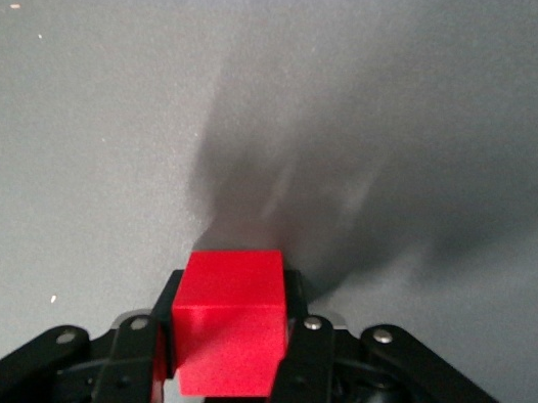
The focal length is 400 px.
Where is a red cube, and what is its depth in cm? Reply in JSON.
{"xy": [228, 311], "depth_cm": 11.8}
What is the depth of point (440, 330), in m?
0.15
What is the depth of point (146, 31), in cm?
13.4
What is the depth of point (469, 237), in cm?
13.5
